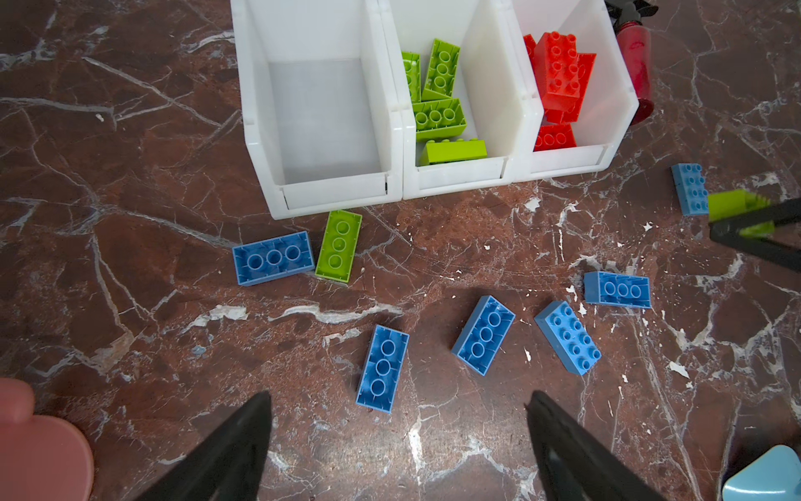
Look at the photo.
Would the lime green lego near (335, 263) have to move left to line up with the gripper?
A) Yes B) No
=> B)
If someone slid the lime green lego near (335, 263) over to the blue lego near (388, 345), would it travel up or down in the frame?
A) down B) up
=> A)
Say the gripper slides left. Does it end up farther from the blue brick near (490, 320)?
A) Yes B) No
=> A)
